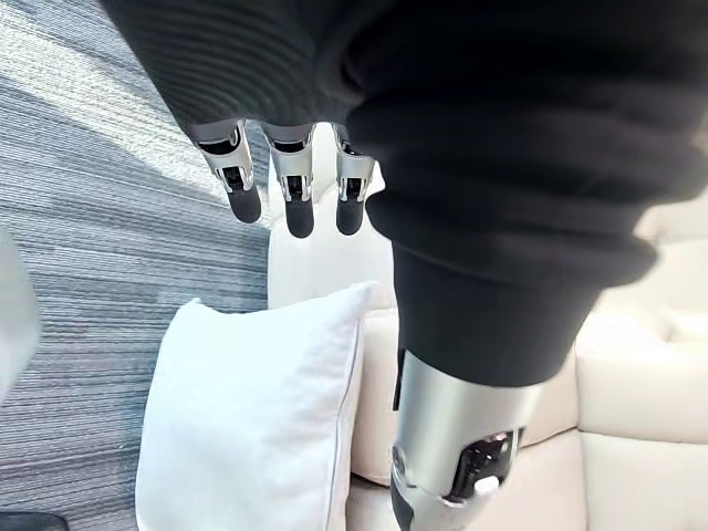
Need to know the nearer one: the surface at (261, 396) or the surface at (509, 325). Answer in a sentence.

I'd say the surface at (509, 325).

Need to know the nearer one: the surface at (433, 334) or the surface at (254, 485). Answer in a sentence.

I'd say the surface at (433, 334).

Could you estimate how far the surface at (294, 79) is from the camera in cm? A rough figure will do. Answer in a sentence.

It's 6 cm away.

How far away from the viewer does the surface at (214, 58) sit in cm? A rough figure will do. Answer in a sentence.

The camera is 6 cm from the surface at (214, 58).

